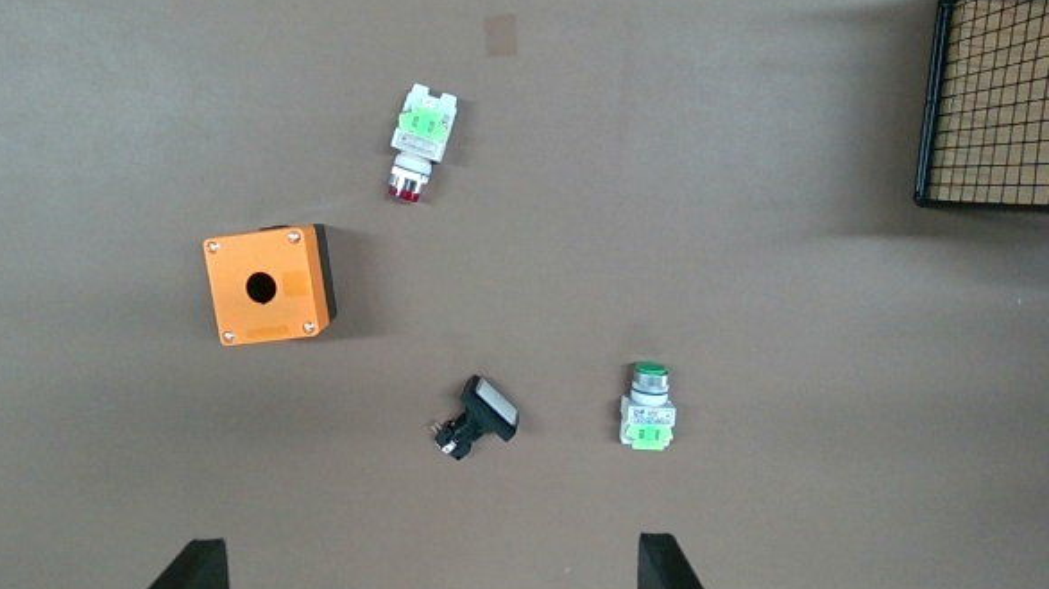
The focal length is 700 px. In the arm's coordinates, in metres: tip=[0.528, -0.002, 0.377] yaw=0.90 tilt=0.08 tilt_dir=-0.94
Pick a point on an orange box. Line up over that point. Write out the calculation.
Orange box: pixel (271, 280)
Spot straight below the gripper: (479, 285)
Gap right in the image ~ -0.148 m
Gap up in the image ~ 0.016 m
Image right, in the arm's axes = (cos(yaw), sin(yaw)) = (cos(0.90), sin(0.90)) = (0.622, 0.783)
Image up, in the arm's axes = (-sin(yaw), cos(yaw)) = (-0.783, 0.622)
Move = gap right * image right + gap up * image up = -0.148 * (0.622, 0.783) + 0.016 * (-0.783, 0.622) = (-0.105, -0.106) m
Goal = tip + move = (0.528, -0.002) + (-0.105, -0.106) = (0.423, -0.108) m
Distance to move = sqrt((-0.105)**2 + (-0.106)**2) = 0.149 m
Lined up before the move (within 0.02 m)? 0.149 >= 0.02, so no
